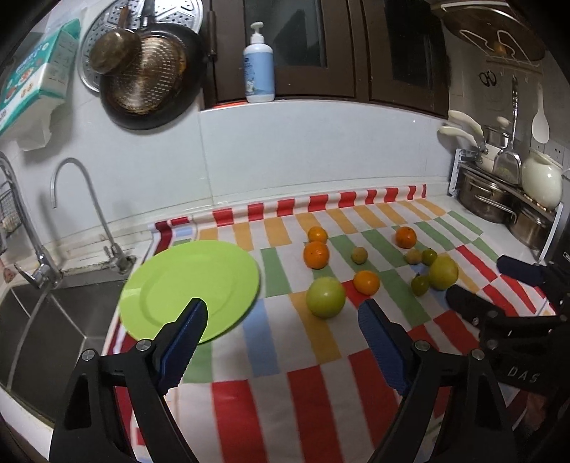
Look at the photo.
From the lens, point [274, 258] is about 35.5 cm away.
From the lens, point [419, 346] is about 6.4 cm away.
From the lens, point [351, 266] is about 32.6 cm away.
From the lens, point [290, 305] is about 27.1 cm away.
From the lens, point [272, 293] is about 29.0 cm away.
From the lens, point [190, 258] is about 35.2 cm away.
